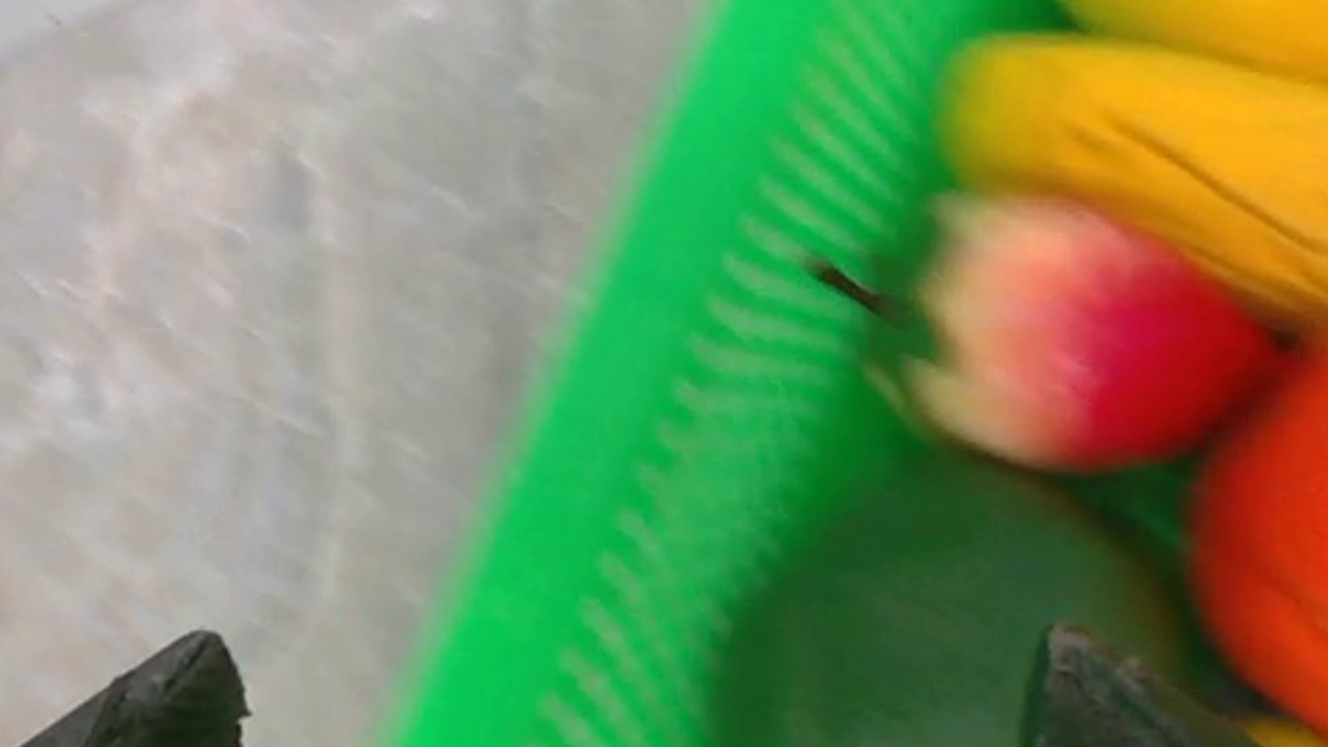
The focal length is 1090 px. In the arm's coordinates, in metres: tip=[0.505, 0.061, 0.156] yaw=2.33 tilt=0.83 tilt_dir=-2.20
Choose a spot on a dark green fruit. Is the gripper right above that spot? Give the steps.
Dark green fruit: pixel (904, 709)
Spot straight below the gripper: (739, 694)
Error right in the image ≈ 0.026 m
Error up in the image ≈ -0.003 m
Image right, in the arm's axes = (cos(yaw), sin(yaw)) = (cos(2.33), sin(2.33)) = (-0.688, 0.725)
Image up, in the arm's axes = (-sin(yaw), cos(yaw)) = (-0.725, -0.688)
Move = error right · image right + error up · image up = 0.026 · (-0.688, 0.725) + (-0.003) · (-0.725, -0.688) = (-0.016, 0.021) m
New position = tip + move = (0.505, 0.061) + (-0.016, 0.021) = (0.489, 0.082) m
Distance to move = √((-0.016)² + 0.021²) = 0.026 m
Lined up (within 0.02 m)? 0.026 ≥ 0.02, so no
